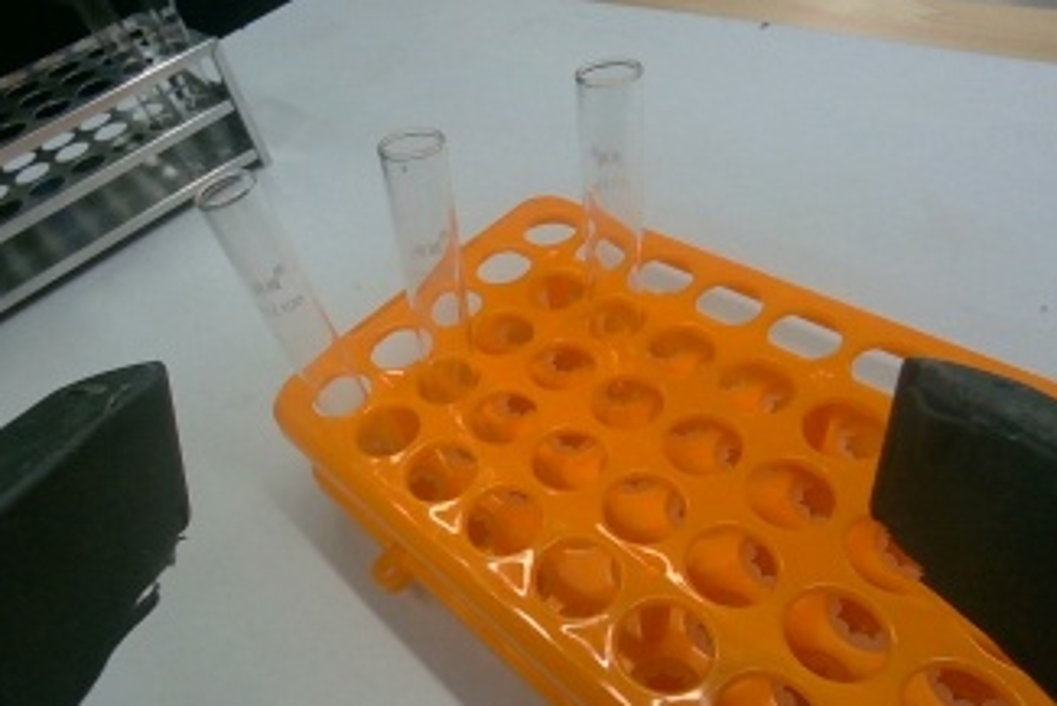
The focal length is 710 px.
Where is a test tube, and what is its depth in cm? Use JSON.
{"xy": [414, 154], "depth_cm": 15.2}
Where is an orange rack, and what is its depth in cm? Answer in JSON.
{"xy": [609, 479], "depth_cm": 16.5}
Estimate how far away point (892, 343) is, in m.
0.176
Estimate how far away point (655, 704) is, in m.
0.131
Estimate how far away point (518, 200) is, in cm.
33.7
